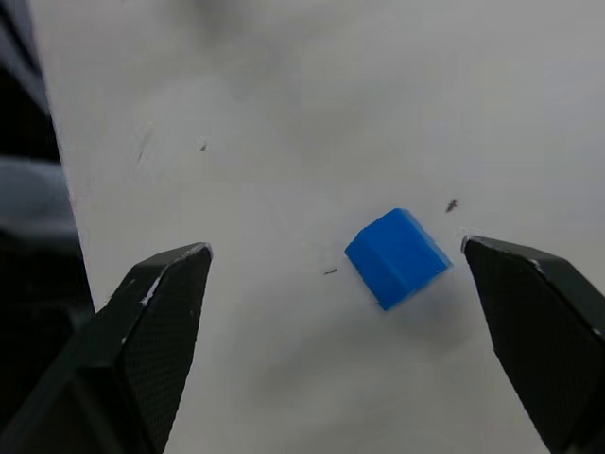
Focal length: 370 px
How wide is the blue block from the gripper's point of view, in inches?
1
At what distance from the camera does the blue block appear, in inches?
5
